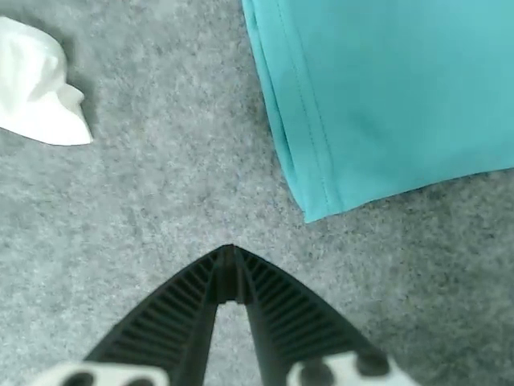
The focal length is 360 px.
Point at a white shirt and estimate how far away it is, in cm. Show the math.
Position in the image: (39, 96)
Edge pixels: (46, 33), (46, 142)
Size in pixels = 142 − 33 = 109 px
True size ≈ 5.4 cm
Distance = focal length × true size ÷ size in pixels = 360 × 5.4 ÷ 109 = 17.8 cm
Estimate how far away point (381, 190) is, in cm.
18.9
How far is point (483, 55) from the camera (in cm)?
17.4
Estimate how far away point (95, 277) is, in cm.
21.1
